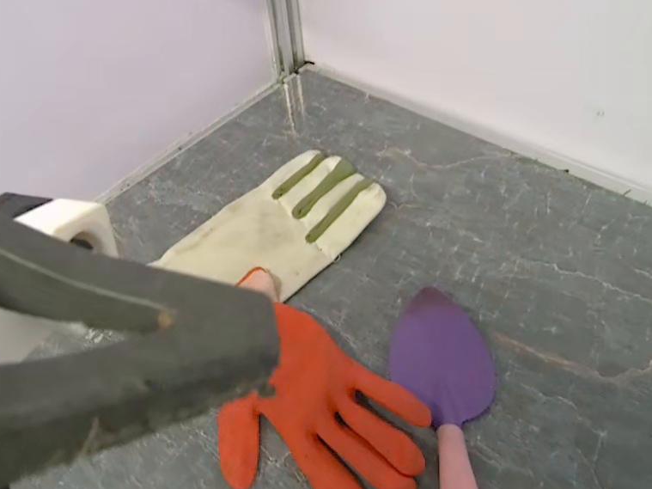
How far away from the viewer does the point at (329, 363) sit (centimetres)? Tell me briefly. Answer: Measured from the camera, the point at (329, 363) is 45.1 centimetres away.
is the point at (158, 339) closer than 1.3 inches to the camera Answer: Nope
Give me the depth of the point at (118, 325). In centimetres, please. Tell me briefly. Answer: Looking through the camera, the point at (118, 325) is about 8.7 centimetres away.
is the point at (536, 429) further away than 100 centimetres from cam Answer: Nope
